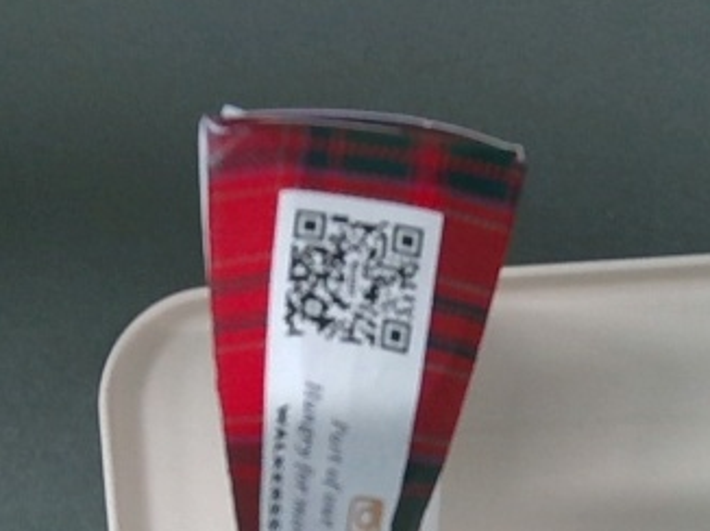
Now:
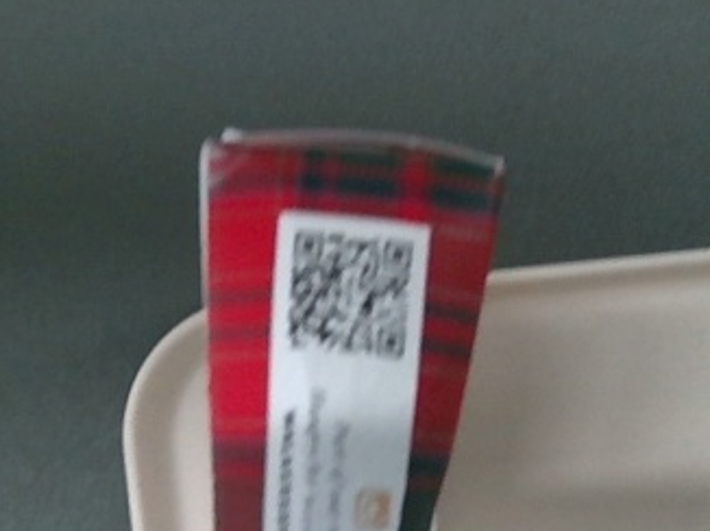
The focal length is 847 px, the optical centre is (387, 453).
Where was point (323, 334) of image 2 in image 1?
moved
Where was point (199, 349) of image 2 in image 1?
[168, 329]
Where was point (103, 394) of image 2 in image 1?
[82, 365]
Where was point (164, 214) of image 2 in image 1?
[141, 210]
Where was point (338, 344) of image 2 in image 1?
moved
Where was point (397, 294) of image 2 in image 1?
moved
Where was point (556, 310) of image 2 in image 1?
hidden
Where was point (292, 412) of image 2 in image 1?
moved
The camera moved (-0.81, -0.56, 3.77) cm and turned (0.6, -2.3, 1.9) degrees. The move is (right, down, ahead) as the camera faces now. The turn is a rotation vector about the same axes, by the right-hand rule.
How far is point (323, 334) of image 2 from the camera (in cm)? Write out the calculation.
Match in image 1: it moved, so can't triangulate
Estimated depth ~ 10.5 cm
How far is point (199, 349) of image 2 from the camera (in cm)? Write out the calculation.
Match in image 1: (168, 329)
Lens distortion: small
With the camera's turn undone = (168, 329) rotated by (-0.6, 2.3, -1.9) degrees = (200, 346)
Shift in y = 346 - 349 = -3 px, too small to triangulate
Estimated depth ~ 22.2 cm
